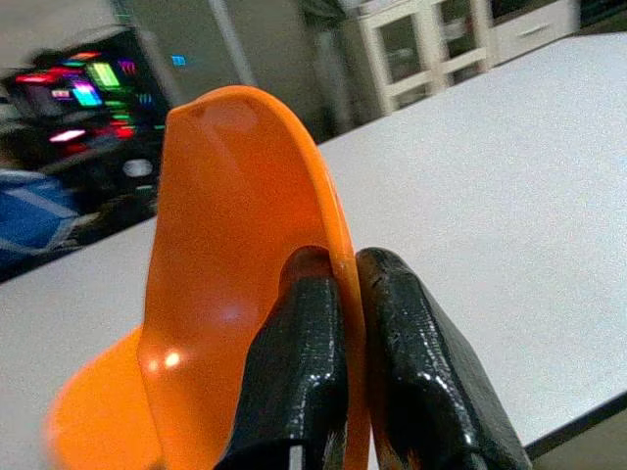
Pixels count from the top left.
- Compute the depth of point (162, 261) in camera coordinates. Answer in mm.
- 203mm
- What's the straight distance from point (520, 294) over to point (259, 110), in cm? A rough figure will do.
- 24cm
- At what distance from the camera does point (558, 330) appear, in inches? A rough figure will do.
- 9in
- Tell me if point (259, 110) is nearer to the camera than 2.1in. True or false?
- false
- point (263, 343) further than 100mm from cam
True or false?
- false
